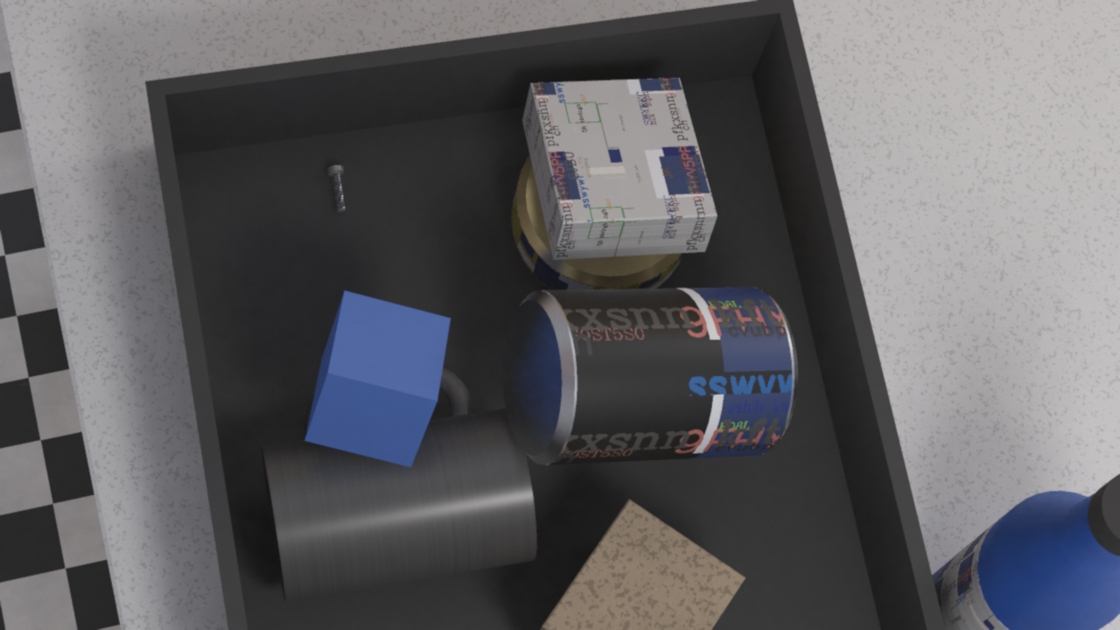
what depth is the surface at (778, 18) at About 1111mm.
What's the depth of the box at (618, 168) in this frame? About 1069mm.
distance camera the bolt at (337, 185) About 1129mm.
